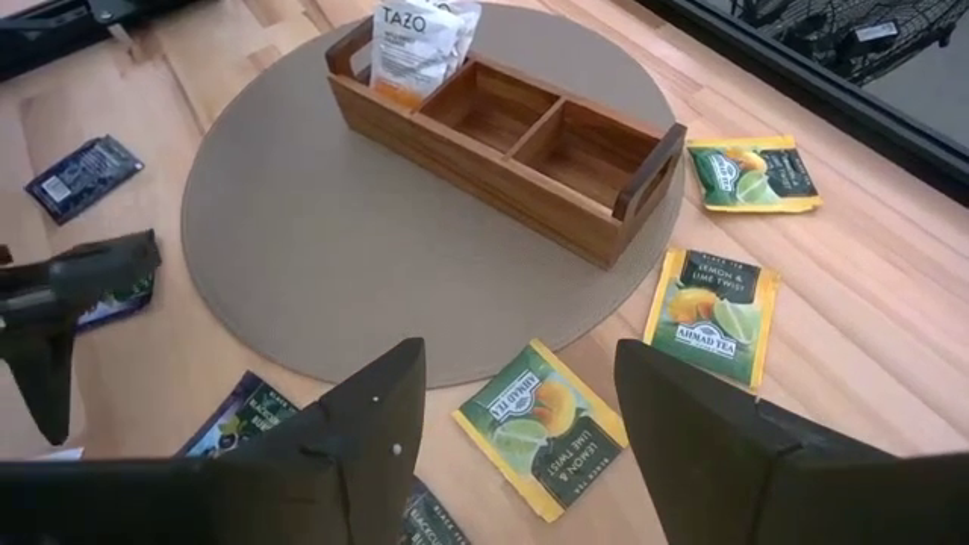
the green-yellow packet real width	7.3 centimeters
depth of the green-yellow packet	26.5 centimeters
